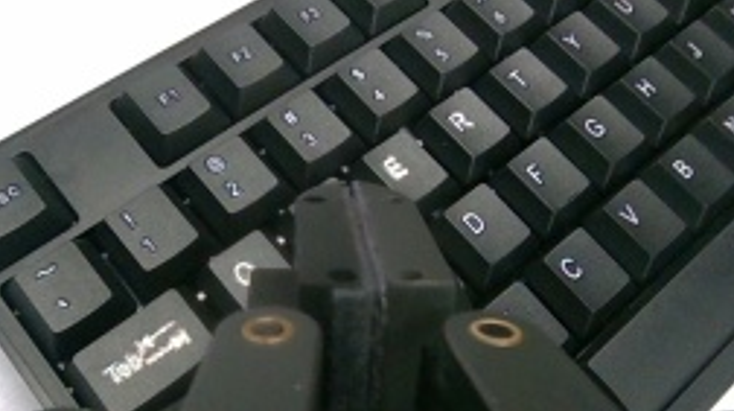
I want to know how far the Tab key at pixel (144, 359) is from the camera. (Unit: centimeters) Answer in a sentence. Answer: The estimated depth of the Tab key at pixel (144, 359) from the camera is 10.8 cm.
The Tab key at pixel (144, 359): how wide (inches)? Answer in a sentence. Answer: To grasp the Tab key at pixel (144, 359), the gripper must open about 0.6 in.
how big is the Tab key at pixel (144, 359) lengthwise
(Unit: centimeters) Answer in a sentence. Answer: The longest side of the Tab key at pixel (144, 359) is approximately 2.2 cm.
